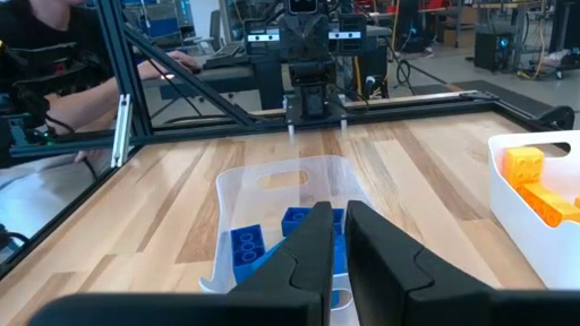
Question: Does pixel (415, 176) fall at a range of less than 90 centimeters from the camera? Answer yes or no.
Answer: yes

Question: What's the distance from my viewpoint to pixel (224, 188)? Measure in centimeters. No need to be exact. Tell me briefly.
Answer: Around 39 centimeters.

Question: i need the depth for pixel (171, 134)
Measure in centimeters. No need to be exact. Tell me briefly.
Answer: Around 76 centimeters.

